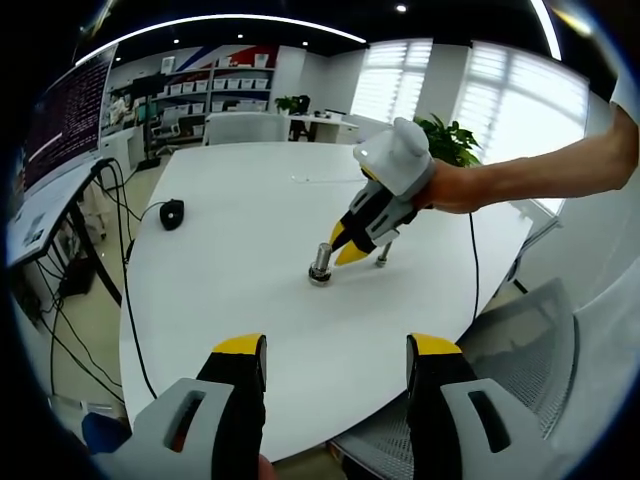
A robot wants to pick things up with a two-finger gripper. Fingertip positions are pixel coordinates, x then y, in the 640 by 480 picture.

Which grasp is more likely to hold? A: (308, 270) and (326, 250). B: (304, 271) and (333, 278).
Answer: A

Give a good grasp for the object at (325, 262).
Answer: [[308, 260], [335, 266]]

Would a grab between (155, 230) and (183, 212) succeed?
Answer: No

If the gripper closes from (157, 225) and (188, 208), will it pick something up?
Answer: Yes

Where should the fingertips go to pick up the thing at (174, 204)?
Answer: [[158, 216], [187, 217]]

